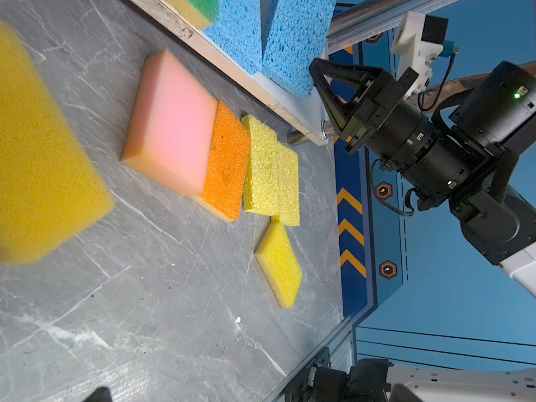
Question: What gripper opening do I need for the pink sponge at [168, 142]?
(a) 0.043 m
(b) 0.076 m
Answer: (b) 0.076 m

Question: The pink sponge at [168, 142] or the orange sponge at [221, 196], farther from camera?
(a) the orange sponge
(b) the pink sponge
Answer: (a) the orange sponge

